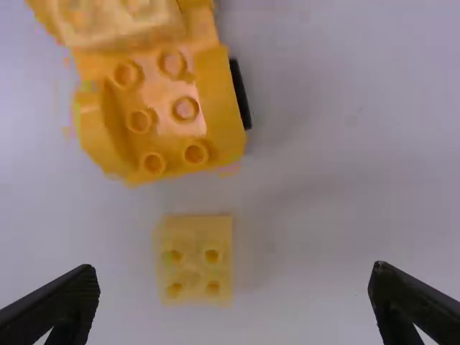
Out of the car and the loose pale yellow four-stud brick, the one further from the camera is the loose pale yellow four-stud brick.
